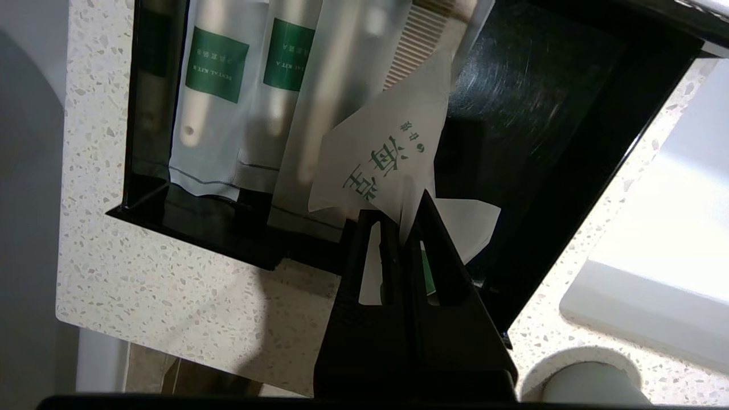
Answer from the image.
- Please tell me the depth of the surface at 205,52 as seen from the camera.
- Estimated at 17.2 centimeters.
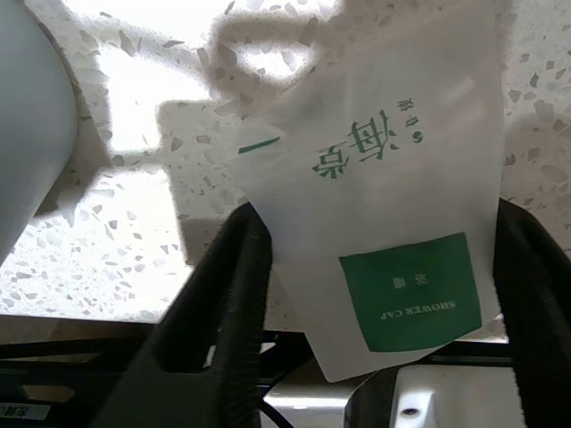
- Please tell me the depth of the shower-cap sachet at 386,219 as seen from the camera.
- Estimated at 12.1 centimeters.
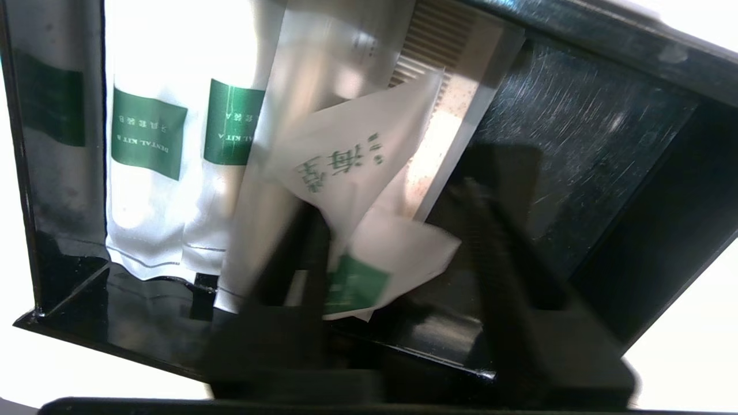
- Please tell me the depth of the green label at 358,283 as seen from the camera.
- Estimated at 14.4 centimeters.
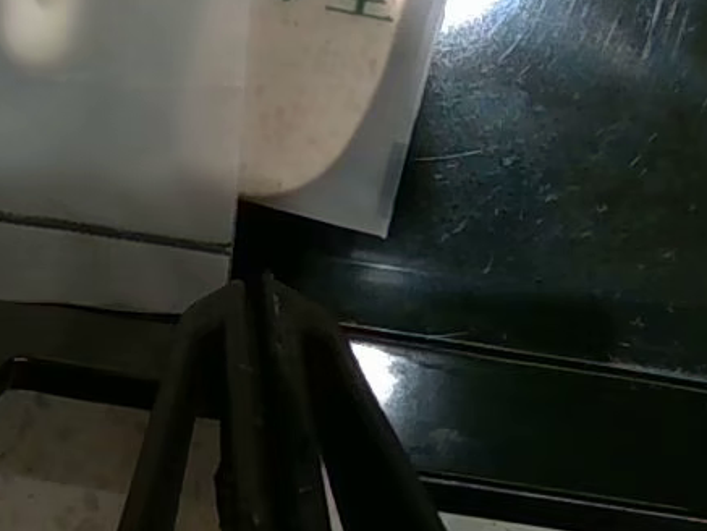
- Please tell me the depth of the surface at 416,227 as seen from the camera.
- Estimated at 15.9 centimeters.
